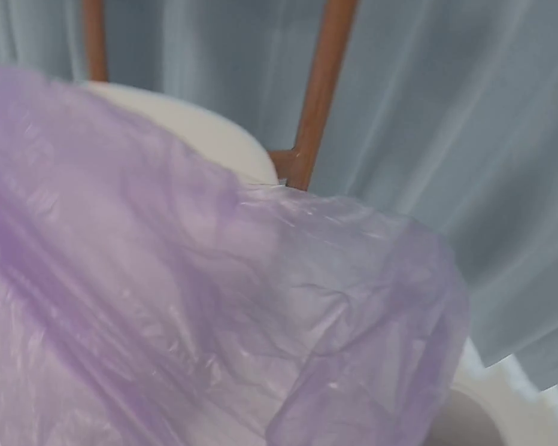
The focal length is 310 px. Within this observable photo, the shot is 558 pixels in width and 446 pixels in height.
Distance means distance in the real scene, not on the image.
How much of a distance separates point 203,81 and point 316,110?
0.246 metres

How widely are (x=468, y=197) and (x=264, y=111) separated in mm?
383

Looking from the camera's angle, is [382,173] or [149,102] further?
[382,173]

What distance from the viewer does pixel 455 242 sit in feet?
1.782

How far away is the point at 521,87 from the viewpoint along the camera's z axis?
0.351m

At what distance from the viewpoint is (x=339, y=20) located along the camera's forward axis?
0.257 m

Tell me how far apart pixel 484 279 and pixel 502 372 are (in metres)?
0.429

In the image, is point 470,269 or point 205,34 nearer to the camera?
point 205,34

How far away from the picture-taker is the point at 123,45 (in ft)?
1.313

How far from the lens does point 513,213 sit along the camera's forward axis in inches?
17.09

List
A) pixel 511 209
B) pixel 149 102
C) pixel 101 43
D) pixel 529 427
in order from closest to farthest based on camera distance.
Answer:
pixel 149 102
pixel 101 43
pixel 511 209
pixel 529 427

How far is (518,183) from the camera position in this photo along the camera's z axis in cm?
42.9

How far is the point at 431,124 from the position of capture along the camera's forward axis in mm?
404

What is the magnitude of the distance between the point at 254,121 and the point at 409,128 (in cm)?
25.9

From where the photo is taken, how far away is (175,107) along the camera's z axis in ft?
0.997

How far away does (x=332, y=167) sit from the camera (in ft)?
1.691

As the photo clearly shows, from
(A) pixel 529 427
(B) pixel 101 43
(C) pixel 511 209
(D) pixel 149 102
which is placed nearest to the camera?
(D) pixel 149 102

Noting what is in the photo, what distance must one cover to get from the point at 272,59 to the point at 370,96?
166 mm

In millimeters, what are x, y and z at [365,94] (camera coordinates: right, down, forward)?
(122, -188, 440)

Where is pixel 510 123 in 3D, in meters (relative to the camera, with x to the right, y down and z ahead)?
(0.337, -0.166, 0.401)

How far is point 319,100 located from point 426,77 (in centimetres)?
20.3

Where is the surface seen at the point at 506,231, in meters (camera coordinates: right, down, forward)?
(0.370, -0.004, 0.444)

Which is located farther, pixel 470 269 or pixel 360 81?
pixel 470 269
